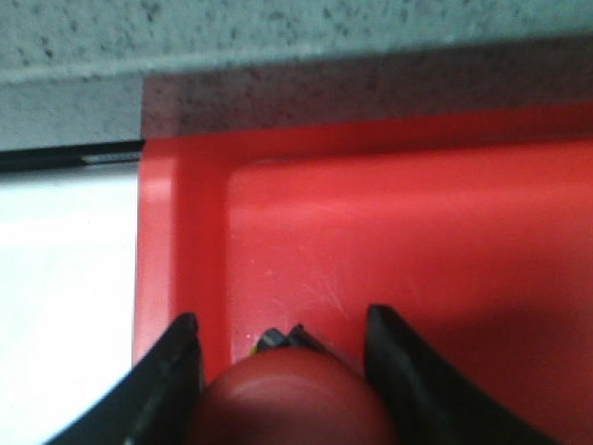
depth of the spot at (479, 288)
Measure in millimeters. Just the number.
193

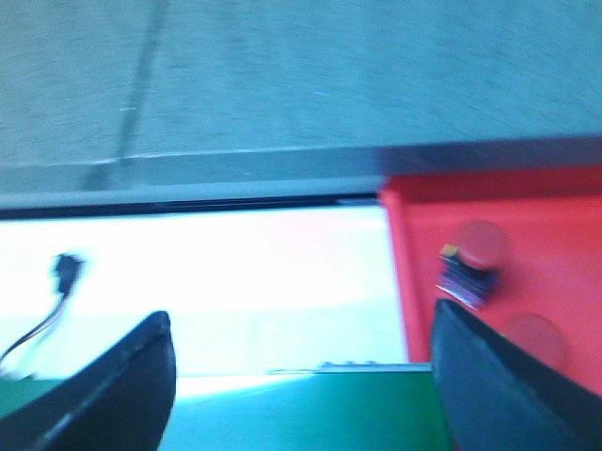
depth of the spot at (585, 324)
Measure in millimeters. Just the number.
364

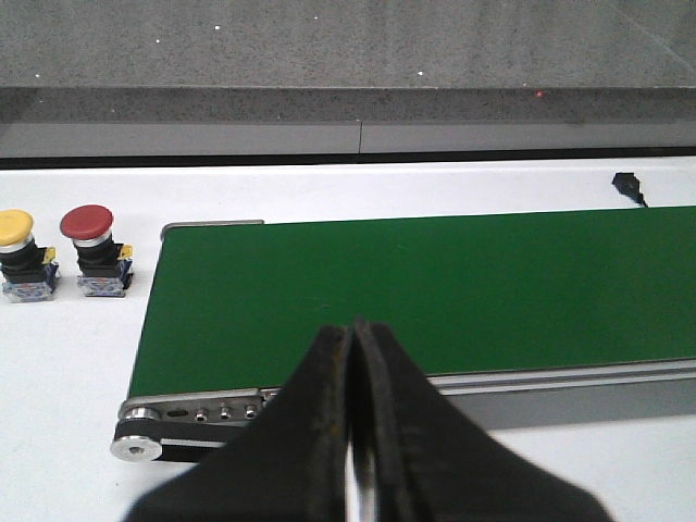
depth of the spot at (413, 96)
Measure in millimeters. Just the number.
558

